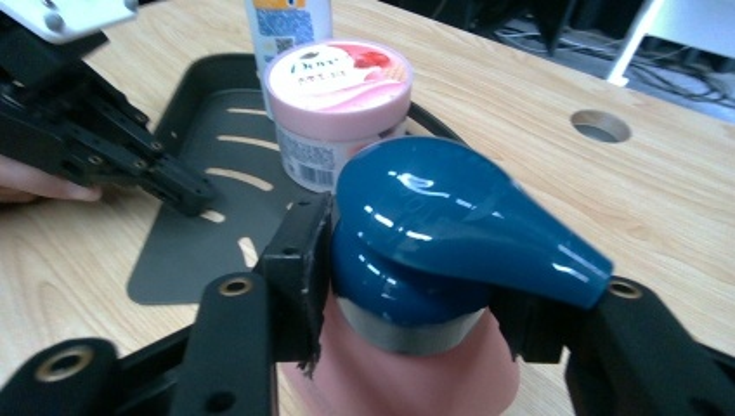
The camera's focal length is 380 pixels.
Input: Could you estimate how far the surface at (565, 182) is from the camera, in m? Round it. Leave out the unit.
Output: 0.28
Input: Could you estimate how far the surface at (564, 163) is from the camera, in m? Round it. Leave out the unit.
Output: 0.30
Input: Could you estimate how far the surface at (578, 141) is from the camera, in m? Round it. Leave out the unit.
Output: 0.32
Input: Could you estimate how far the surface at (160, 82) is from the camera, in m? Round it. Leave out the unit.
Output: 0.37
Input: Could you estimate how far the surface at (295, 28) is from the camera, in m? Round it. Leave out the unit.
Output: 0.26
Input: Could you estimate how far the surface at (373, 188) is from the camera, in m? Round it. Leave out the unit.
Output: 0.08
